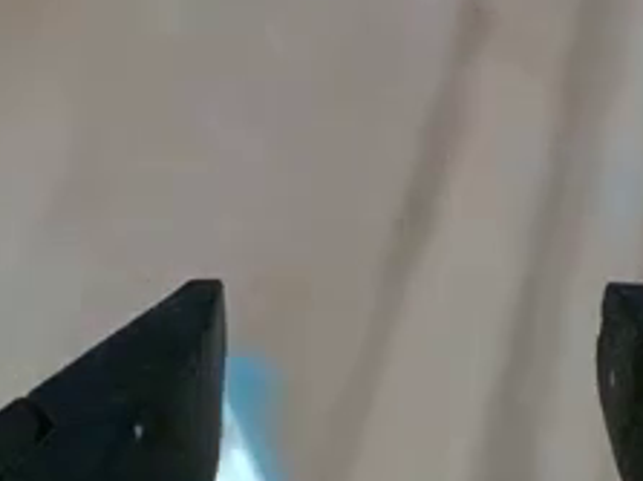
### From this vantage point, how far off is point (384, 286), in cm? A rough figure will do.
About 31 centimeters.

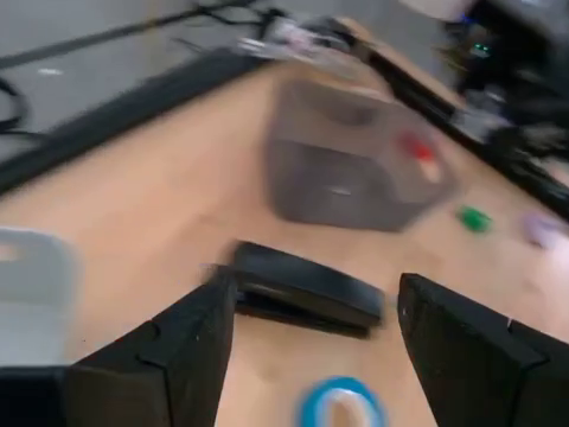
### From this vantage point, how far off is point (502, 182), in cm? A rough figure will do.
About 64 centimeters.

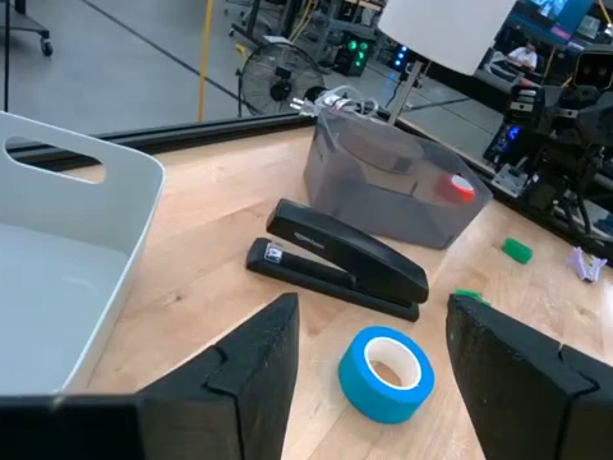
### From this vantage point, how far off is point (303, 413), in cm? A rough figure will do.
About 25 centimeters.

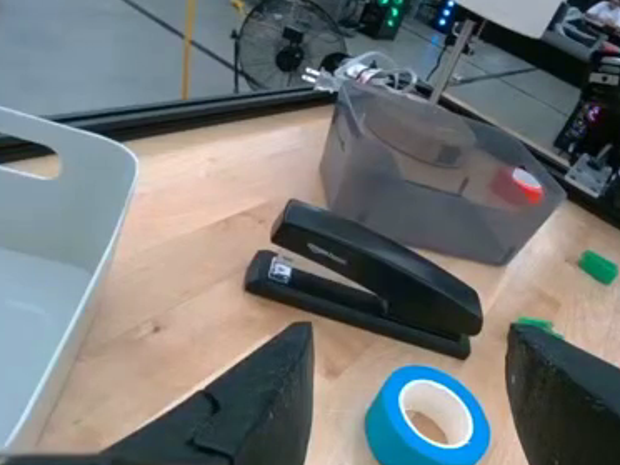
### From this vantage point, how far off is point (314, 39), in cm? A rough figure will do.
About 290 centimeters.

